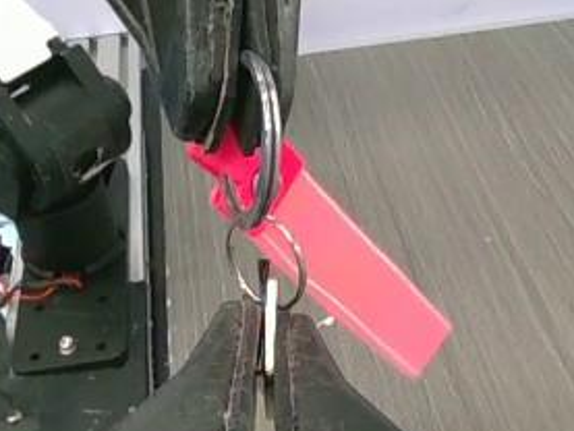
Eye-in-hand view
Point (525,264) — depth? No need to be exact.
52 cm
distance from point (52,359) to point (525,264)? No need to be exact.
30 cm
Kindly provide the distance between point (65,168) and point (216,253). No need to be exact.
14 cm
